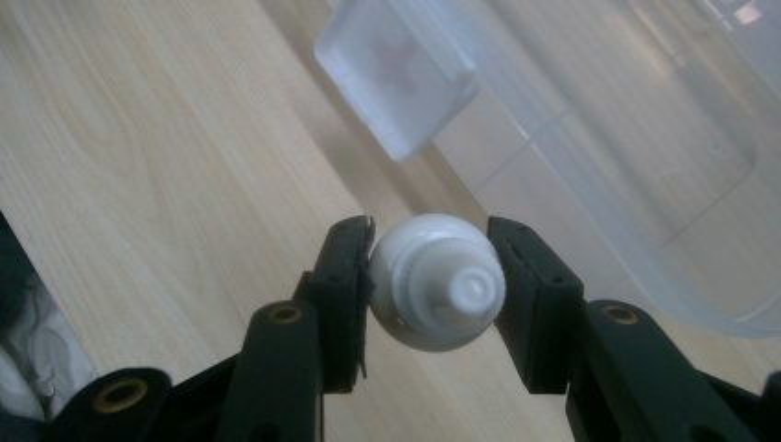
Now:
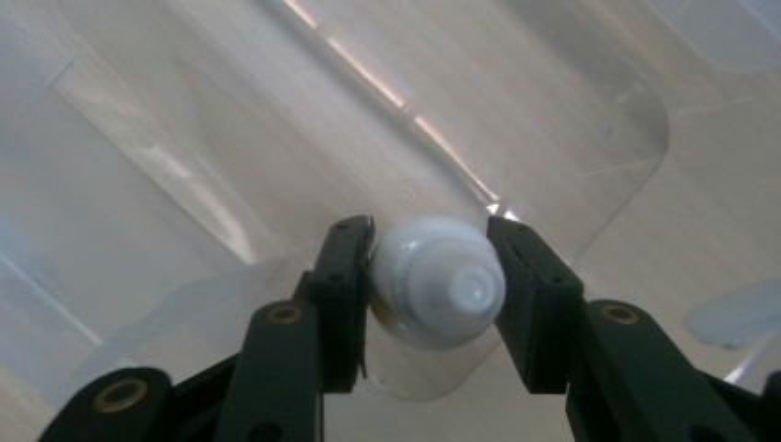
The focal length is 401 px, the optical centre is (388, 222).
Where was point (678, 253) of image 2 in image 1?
[760, 239]
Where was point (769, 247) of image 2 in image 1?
out of view
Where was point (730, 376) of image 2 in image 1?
out of view
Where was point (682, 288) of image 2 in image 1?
[762, 264]
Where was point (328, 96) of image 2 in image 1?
[536, 81]
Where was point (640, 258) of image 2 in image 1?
[733, 237]
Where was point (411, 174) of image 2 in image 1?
[584, 143]
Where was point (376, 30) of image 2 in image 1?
[573, 48]
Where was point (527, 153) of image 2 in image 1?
[662, 148]
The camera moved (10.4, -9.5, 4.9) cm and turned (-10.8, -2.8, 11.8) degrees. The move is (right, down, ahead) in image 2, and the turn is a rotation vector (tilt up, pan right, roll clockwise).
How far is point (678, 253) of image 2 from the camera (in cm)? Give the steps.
In image 1: (760, 239)
Lens distortion: small
Corrected for the turn = (760, 239) rotated by (10.8, 2.8, -11.8) degrees = (797, 77)
Disparity in y = 77 − 253 = -176 px
Pixels from centre = 77 − 222 = -145 px
Depth = (focal length × move down − pixels from centre × move ahead) ÷ disparity = (401 × (-9.5) − (-145) × 4.9) ÷ (-176) = (-3809.5 − (-710.5)) ÷ (-176) = -3099 ÷ (-176) = 17.6 cm
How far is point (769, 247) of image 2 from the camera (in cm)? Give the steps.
In image 1: out of view, so can't triangulate
Depth by eye ≈ 17.6 cm
